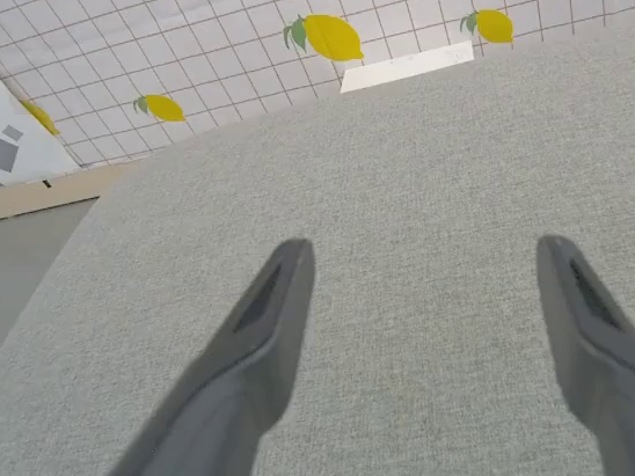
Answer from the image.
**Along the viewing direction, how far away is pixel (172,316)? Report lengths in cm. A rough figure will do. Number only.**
32

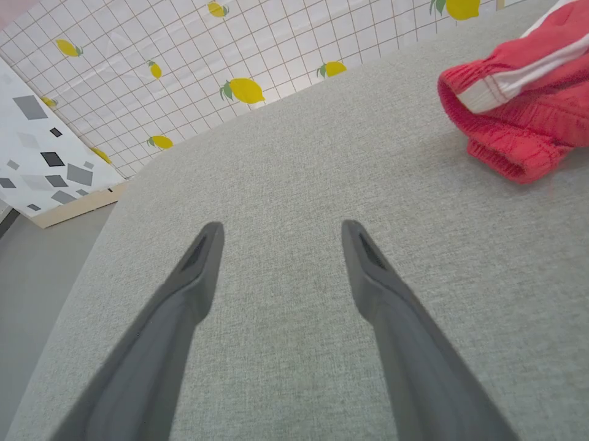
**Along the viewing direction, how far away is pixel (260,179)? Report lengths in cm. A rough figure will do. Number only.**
27

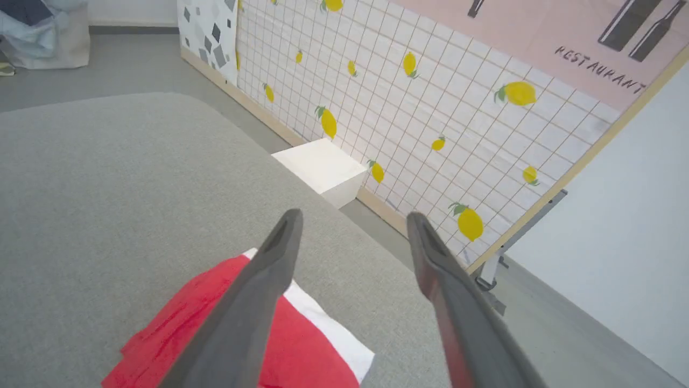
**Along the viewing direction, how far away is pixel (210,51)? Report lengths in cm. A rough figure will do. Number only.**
132

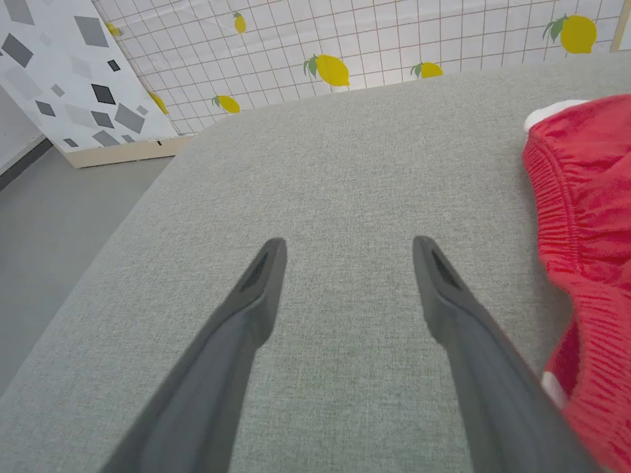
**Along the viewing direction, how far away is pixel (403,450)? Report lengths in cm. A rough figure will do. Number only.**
14

